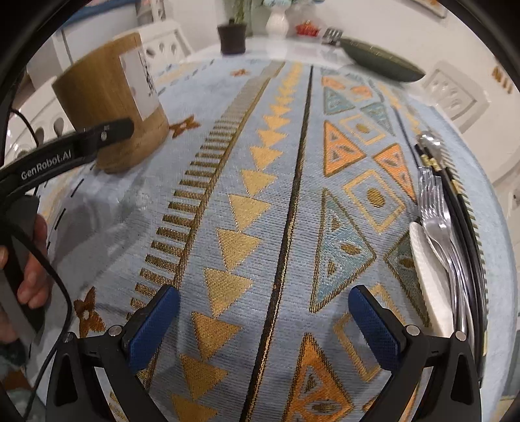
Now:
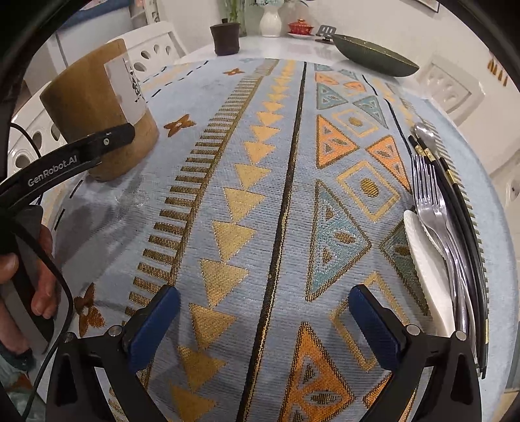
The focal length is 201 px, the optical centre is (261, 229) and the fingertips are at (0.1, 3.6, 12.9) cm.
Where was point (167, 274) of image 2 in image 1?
[170, 282]
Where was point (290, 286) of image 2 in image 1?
[294, 297]
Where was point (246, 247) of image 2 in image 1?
[251, 256]
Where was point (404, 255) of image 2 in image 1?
[408, 267]
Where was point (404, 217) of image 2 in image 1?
[409, 229]
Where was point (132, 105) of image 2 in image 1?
[144, 99]
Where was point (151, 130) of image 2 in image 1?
[163, 125]
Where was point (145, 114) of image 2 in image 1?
[157, 109]
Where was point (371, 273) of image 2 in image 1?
[375, 284]
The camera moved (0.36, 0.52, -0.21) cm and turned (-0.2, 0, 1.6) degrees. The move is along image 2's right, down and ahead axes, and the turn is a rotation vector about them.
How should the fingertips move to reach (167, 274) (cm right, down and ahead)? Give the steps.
Same point in image 1: (170, 282)
Lens distortion: large, but it has little effect on this depth
With the camera's turn undone = (170, 282) rotated by (0.2, 0, -1.6) degrees = (172, 284)
Disparity in y = 284 - 274 = 10 px
Pixels from centre = 284 - 229 = 55 px
Depth = (focal length * move down - pixels from centre * move ahead) / disparity = (201 * 0.52 - 55 * (-0.21)) / 10 = (104.52 - (-11.55)) / 10 = 116.07 / 10 = 11.6 cm
Right of the camera ≈ -6.0 cm
Down from the camera ≈ 2.9 cm
From the fingertips = (right, down, depth) - fingertips = (-6.0, 2.9, 11.6) - (0.1, 3.6, 12.9) = (-6.1, -0.7, -1.3) cm
Between the fingers? no
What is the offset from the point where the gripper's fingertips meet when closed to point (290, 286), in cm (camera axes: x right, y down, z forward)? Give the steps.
Same point in image 1: (294, 297)
Lens distortion: small
With the camera's turn undone = (294, 297) rotated by (0.2, 0, -1.6) degrees = (296, 295)
Disparity in y = 295 - 286 = 9 px, too small to triangulate
Depth ≈ 11.1 cm
Right of the camera = (x - centre x) * depth / focal length = (290 - 261) * 11.1 / 201 = 1.6 cm
Down from the camera = (y - centre y) * depth / focal length = (286 - 229) * 11.1 / 201 = 3.1 cm
From the fingertips = (right, down, depth) - fingertips = (1.6, 3.1, 11.1) - (0.1, 3.6, 12.9) = (1.5, -0.5, -1.8) cm
Between the fingers? yes
